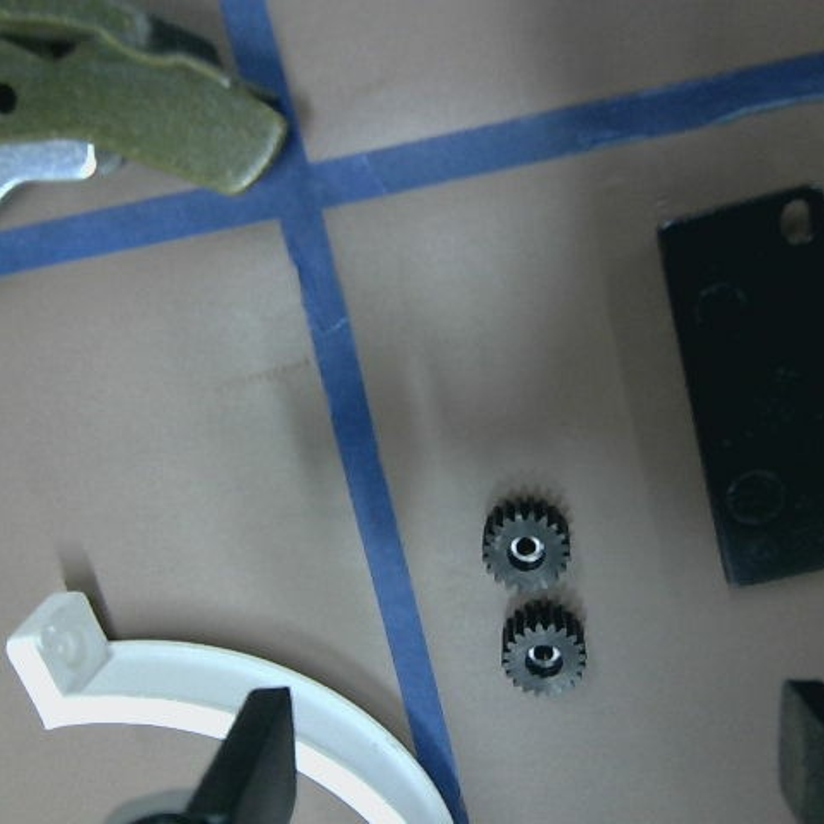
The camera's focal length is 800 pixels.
forward gap from the gripper tips along the gripper's axis to the bearing gear @ (543, 634): 1.8 inches
